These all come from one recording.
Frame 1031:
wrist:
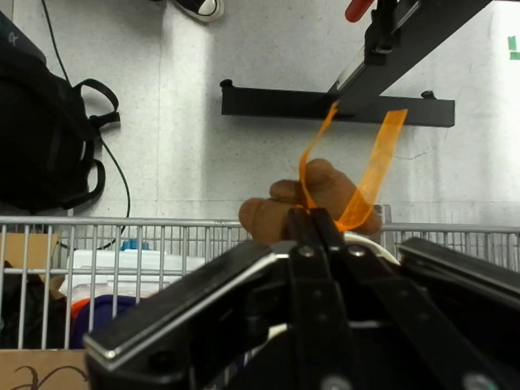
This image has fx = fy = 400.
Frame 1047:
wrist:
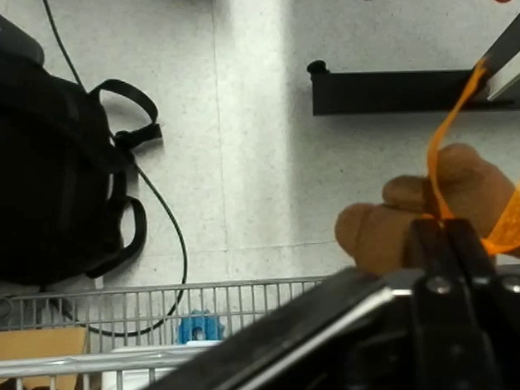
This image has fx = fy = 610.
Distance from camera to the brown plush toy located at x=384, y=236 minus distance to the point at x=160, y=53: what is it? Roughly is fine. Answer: -982 mm.
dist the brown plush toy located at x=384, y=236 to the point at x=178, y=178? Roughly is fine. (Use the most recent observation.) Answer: 972 mm.
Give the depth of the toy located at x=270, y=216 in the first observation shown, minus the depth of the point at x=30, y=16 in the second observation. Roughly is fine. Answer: -1013 mm.
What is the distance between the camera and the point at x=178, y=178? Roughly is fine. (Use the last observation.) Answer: 1127 mm.
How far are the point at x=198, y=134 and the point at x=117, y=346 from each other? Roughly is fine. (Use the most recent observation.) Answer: 395 mm.
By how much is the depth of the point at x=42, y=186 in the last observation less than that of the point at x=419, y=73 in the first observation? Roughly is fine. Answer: 274 mm.
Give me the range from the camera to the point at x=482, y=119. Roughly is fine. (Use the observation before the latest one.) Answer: 1158 mm.
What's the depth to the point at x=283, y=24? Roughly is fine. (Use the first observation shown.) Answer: 1129 mm.
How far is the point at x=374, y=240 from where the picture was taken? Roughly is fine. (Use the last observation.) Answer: 175 mm.
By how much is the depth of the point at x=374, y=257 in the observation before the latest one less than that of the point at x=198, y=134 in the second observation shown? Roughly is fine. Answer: 1004 mm.
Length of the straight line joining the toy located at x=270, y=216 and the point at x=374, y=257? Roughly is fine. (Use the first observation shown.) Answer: 58 mm.
